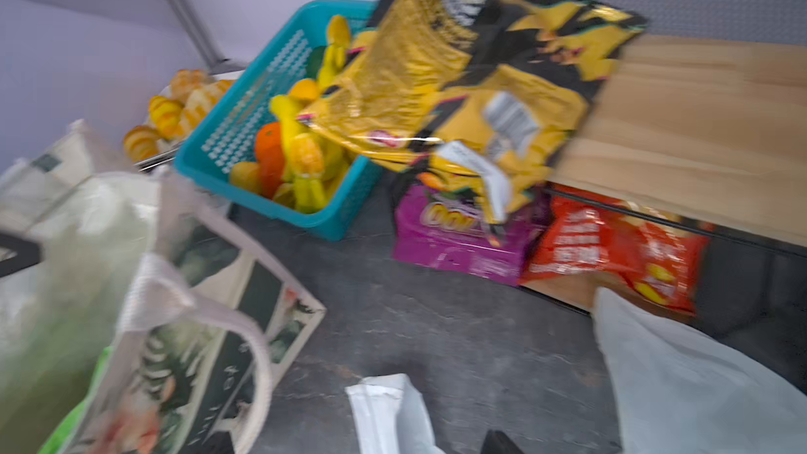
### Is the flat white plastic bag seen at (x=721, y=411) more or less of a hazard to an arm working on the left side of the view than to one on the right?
less

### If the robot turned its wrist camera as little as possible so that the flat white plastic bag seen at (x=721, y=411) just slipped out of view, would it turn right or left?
left

